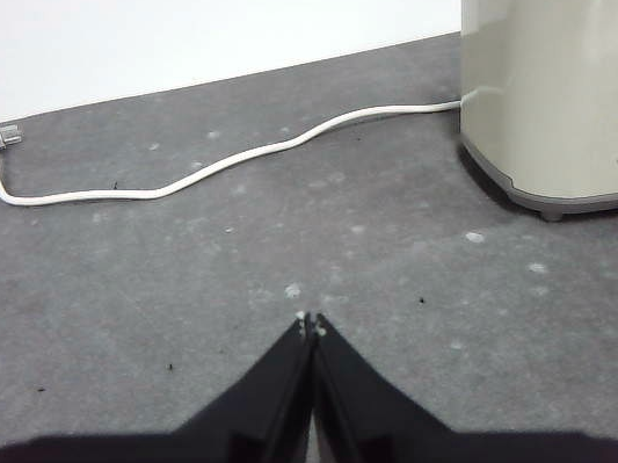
I want the one farther from the camera, the point at [30, 216] or the point at [617, 297].
=> the point at [30, 216]
how far is it the point at [537, 129] to the point at [617, 297]
Roughly is fine.
=> 10 centimetres
Looking at this photo, what's the depth of the point at [537, 129]? Roughly is fine.
=> 31 centimetres
What's the extra depth of the point at [175, 124] beyond the point at [286, 428]? Roughly is fine.
=> 52 centimetres
hey which is further back, the point at [472, 252] or the point at [576, 342]
=> the point at [472, 252]
